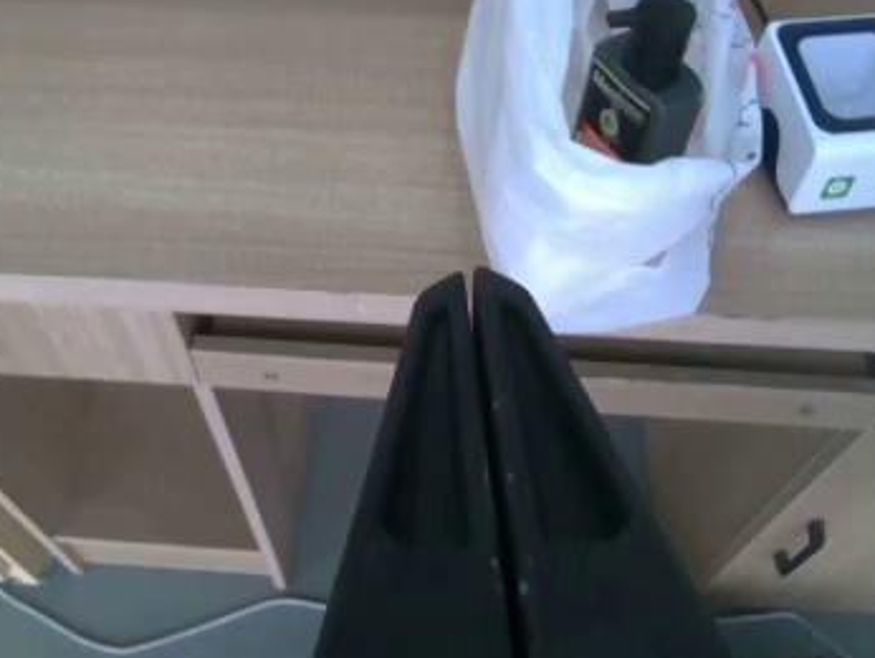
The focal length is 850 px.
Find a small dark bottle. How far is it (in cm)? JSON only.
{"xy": [643, 92], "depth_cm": 46.1}
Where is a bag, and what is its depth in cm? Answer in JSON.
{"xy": [598, 223], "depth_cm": 40.9}
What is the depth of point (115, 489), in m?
1.060
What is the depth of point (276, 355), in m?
0.592
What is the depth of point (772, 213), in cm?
54.1
